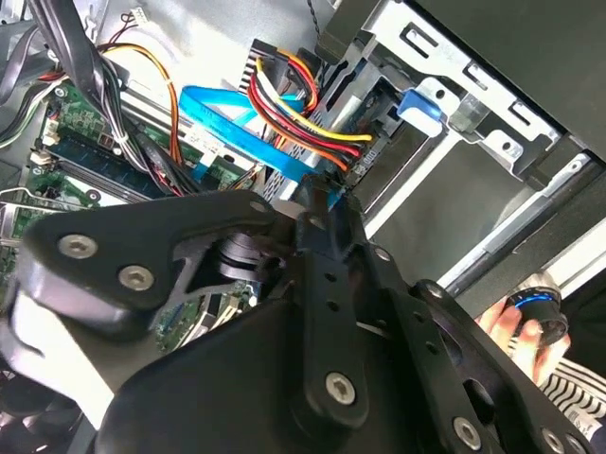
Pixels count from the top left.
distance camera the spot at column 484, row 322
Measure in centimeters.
39.9 cm
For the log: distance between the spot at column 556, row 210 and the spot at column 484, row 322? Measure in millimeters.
294 mm
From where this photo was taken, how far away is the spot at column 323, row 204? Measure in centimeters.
13.6 cm
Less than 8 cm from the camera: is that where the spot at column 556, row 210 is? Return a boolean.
false
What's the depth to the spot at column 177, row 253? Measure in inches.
3.3 in
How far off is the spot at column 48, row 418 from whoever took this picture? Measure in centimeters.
30.2 cm
